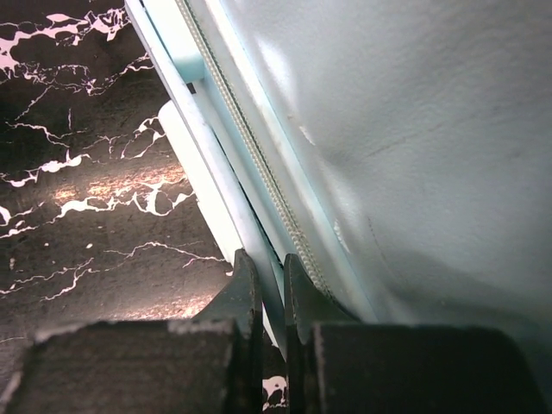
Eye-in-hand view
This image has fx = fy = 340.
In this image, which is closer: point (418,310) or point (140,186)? Point (418,310).
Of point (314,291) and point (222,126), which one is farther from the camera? Point (222,126).
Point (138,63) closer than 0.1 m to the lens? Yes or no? No.
